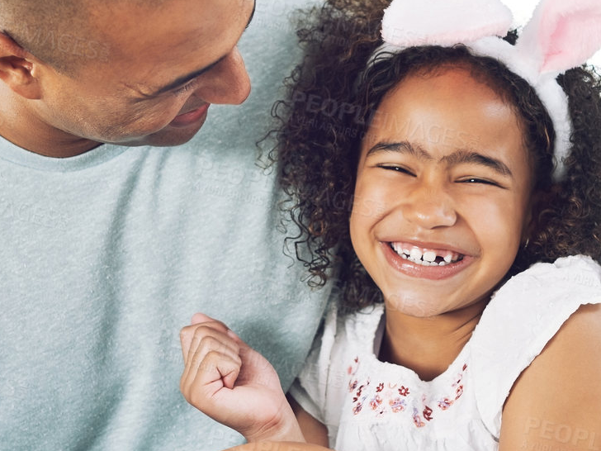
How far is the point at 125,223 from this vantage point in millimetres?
1217

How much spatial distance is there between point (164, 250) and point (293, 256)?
133 mm

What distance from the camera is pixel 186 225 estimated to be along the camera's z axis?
123cm

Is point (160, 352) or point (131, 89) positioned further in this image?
point (160, 352)

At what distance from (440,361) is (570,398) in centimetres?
21

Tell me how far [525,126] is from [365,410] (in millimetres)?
319

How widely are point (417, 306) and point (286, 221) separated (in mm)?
209

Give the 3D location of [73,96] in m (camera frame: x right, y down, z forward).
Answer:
(-0.20, -0.11, 1.04)

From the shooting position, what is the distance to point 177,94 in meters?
1.03

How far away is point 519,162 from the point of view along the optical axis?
3.76 ft

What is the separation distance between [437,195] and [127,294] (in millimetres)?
336

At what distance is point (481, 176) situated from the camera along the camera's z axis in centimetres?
112

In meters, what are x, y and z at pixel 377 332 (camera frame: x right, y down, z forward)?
(0.08, 0.11, 1.25)

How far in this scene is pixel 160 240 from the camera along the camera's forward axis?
1.22 metres

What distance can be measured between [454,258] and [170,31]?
1.14ft

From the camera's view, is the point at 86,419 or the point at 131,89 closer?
the point at 131,89

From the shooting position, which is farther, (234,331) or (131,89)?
(234,331)

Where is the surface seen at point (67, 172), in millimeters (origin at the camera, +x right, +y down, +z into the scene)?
(-232, -53, 1189)

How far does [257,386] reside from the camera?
1097mm

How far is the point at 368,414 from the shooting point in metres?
1.18

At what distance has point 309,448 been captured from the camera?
1.02 metres
